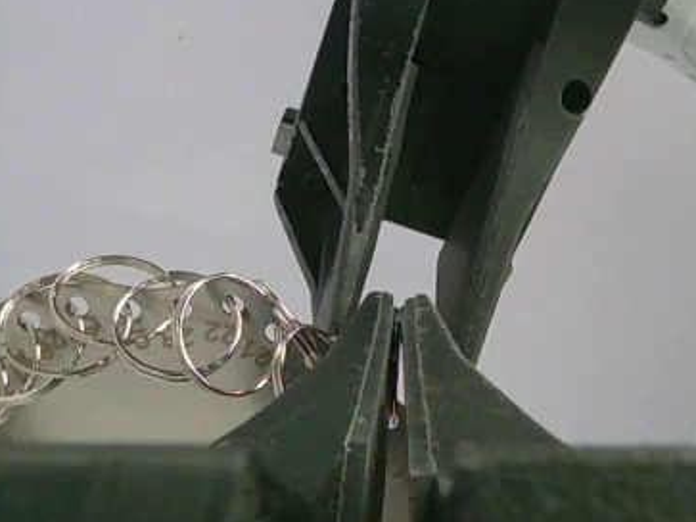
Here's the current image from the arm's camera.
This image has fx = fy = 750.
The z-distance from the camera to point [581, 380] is 76.0 centimeters.
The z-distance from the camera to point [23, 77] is 79.7 centimeters.
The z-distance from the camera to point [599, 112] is 69.7 centimeters.
